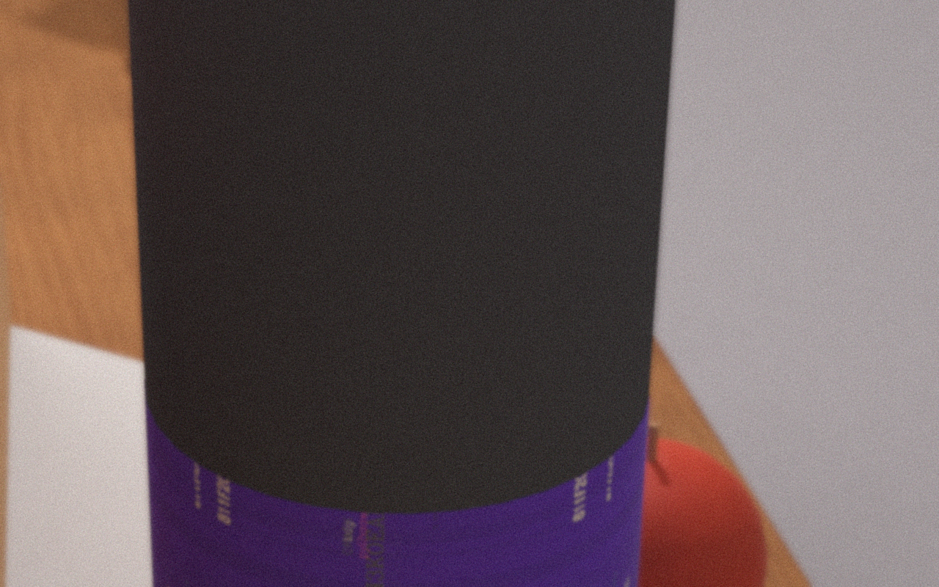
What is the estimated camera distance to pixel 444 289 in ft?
1.211

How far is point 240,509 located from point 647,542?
20.0cm

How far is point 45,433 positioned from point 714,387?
147.7 cm

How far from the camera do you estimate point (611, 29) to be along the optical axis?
1.193ft

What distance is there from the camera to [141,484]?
2.236 ft

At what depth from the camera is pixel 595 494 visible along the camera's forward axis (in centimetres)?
40.4

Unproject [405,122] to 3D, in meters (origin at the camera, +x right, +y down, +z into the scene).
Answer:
(-0.009, -0.025, 0.356)

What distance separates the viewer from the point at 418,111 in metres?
0.355

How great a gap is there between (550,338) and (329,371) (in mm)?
35

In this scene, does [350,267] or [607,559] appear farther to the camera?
[607,559]

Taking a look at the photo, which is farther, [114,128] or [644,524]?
[114,128]

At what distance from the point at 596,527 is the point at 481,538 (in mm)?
24

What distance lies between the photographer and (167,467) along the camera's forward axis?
0.408 metres

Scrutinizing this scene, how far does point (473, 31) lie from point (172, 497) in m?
0.105

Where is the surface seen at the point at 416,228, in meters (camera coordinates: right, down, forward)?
(-0.008, -0.010, 0.364)

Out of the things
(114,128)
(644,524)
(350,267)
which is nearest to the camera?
(350,267)

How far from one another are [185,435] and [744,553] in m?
0.222

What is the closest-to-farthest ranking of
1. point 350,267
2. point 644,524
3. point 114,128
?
point 350,267 → point 644,524 → point 114,128

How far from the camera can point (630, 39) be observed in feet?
1.208

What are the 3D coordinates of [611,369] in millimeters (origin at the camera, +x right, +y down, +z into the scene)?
(23, 12, 395)

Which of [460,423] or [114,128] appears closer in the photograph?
[460,423]

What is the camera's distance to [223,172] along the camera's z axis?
36.9 cm

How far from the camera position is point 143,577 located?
0.641m
